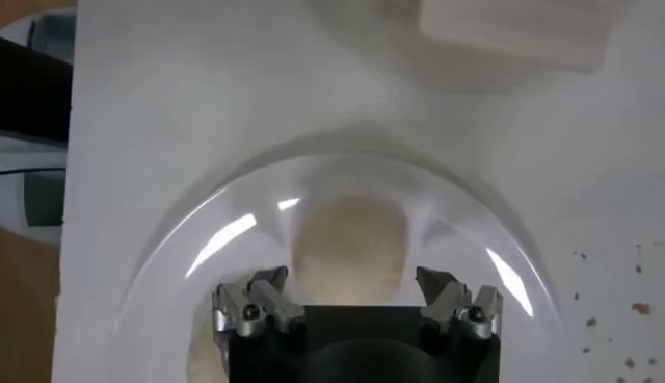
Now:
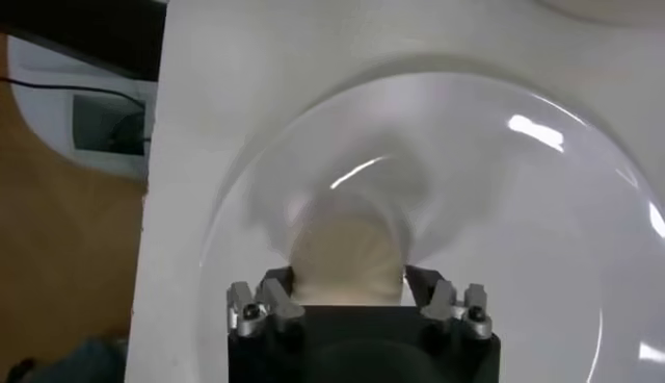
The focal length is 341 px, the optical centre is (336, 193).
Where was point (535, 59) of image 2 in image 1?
[409, 127]
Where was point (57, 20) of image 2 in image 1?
out of view
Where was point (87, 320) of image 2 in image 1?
out of view
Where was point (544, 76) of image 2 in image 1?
[419, 141]
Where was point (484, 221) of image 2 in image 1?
[381, 281]
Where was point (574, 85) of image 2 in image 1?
[446, 146]
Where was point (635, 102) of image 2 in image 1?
[501, 155]
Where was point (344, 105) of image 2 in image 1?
[233, 193]
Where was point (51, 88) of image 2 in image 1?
[1, 171]
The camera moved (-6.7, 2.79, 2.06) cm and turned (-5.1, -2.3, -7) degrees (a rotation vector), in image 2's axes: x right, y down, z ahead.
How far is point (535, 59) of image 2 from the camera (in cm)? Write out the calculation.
Match in image 1: (409, 127)
Lens distortion: small
Without the rotation = (409, 127) rotated by (5.1, 2.3, 7) degrees = (435, 105)
Shift in x = 435 - 535 = -100 px
Pixels from centre = 435 - 336 = 99 px
Depth = (focal length * move right - pixels from centre * move ahead) / shift = (341 * (-6.7) - 99 * 2.06) / (-100) = (-2284.7 - 203.94) / (-100) = -2488.64 / (-100) = 24.9 cm
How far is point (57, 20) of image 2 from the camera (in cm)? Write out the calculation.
Match in image 1: out of view, so can't triangulate
Estimated depth ≈ 55.8 cm
